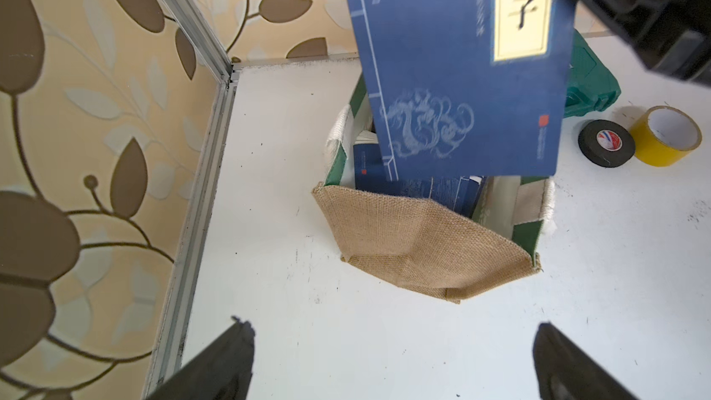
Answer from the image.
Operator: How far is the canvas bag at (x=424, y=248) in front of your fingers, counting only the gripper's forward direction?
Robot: 16.1 centimetres
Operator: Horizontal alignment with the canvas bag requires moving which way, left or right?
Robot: Right
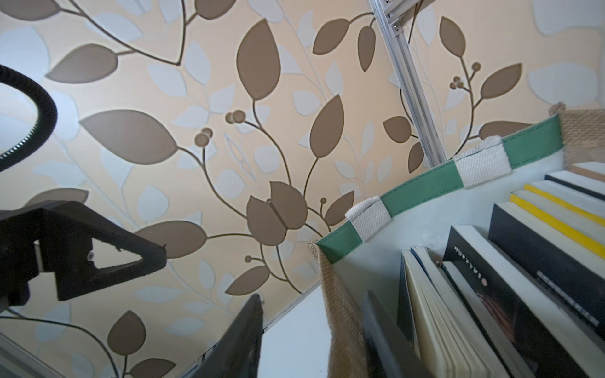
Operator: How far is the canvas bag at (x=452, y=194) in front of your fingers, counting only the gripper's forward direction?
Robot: 11.7 centimetres
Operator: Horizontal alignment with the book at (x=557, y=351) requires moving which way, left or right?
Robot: Right
